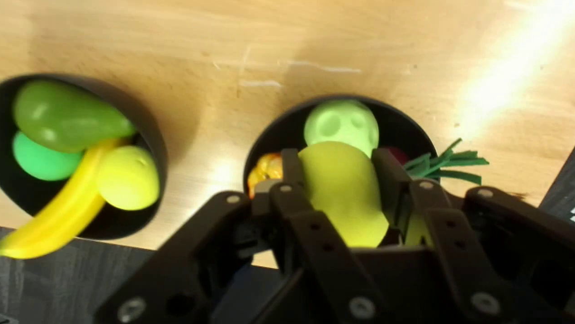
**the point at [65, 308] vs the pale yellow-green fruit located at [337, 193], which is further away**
Looks like the point at [65, 308].

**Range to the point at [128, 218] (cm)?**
Depth: 35.3 cm.

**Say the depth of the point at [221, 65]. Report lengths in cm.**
Roughly 31.5 cm from the viewpoint.

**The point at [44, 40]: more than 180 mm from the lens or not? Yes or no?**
Yes

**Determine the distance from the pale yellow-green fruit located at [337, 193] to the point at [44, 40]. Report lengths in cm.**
Looks like 33.1 cm.

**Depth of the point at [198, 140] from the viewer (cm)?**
That's 35.4 cm.

